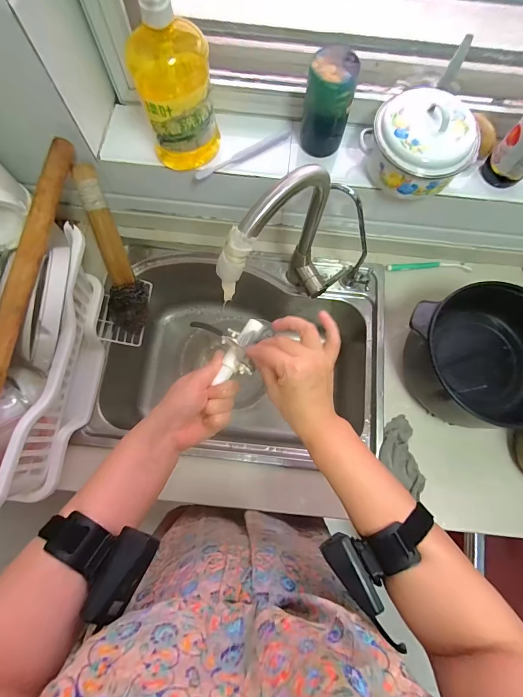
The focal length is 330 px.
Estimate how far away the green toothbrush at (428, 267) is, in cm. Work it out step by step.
Edge pixels: (385, 267), (470, 266)
Real size parallel to the image plane ≈ 18.8 cm
Size in pixels = √((470 - 385)² + (267 - 266)²) = 85 px
Depth = focal length × real size / size in pixels = 330 × 18.8 / 85 = 73.0 cm
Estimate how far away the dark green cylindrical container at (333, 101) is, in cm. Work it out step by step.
Edge pixels: (340, 45), (316, 158)
Real size parallel to the image plane ≈ 18.0 cm
Size in pixels = √((340 - 316)² + (158 - 45)²) = 116 px
Depth = focal length × real size / size in pixels = 330 × 18.0 / 116 = 51.2 cm
